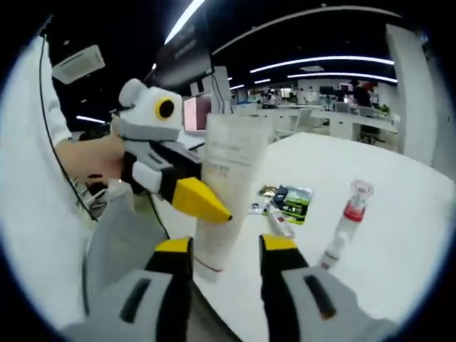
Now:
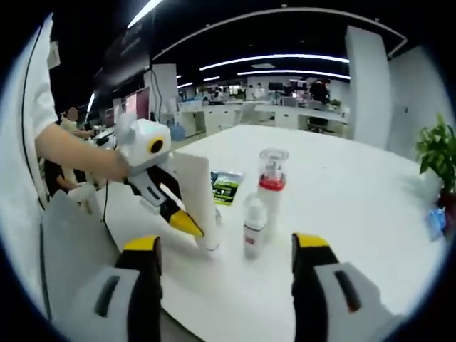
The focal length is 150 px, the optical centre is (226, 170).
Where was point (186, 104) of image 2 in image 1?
[240, 107]
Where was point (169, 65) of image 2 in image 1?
[220, 68]
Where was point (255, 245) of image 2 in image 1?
[329, 270]
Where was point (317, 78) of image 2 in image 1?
[366, 81]
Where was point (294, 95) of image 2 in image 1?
[346, 100]
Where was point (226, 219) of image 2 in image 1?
[299, 240]
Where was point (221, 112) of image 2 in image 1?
[277, 117]
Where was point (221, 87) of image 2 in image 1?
[273, 90]
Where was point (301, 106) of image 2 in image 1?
[352, 112]
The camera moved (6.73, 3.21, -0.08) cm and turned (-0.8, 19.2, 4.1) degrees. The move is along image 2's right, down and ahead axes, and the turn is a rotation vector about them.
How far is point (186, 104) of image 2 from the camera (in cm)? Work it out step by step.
Match in image 1: (240, 107)
Lens distortion: too large to triangulate
Depth by eye ≈ 342.9 cm
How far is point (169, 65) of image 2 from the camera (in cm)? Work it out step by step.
Match in image 1: (220, 68)
Lens distortion: too large to triangulate
Depth by eye ≈ 379.4 cm
